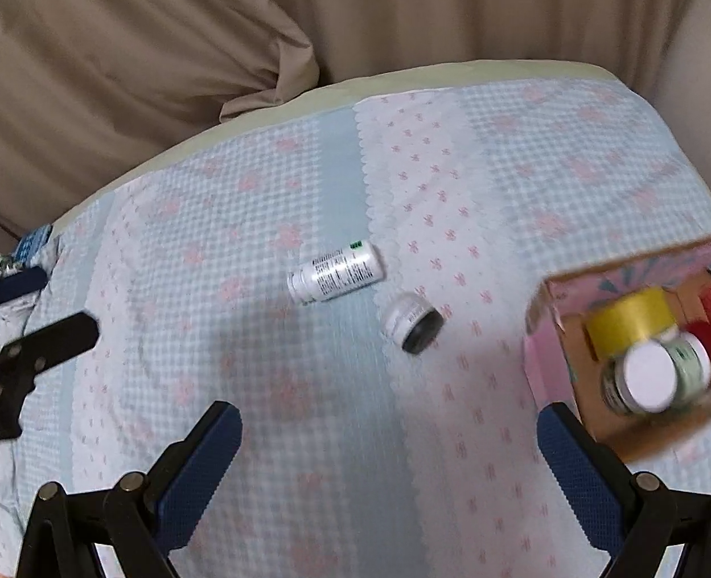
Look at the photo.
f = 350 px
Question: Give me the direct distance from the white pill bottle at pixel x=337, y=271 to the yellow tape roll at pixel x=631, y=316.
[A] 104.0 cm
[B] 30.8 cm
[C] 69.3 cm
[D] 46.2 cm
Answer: B

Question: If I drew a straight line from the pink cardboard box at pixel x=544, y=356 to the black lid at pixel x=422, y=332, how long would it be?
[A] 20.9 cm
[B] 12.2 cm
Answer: B

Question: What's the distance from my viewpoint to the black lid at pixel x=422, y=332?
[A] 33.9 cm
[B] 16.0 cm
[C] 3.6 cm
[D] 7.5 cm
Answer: A

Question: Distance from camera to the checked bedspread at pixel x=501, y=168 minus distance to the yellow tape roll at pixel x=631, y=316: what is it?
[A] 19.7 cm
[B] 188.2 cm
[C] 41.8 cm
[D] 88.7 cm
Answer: A

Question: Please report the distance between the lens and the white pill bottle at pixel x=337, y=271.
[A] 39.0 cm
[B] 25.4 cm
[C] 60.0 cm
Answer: A

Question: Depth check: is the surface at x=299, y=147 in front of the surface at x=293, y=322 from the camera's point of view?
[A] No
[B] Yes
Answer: A

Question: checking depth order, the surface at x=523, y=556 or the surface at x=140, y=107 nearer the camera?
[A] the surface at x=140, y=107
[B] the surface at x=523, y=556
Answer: B

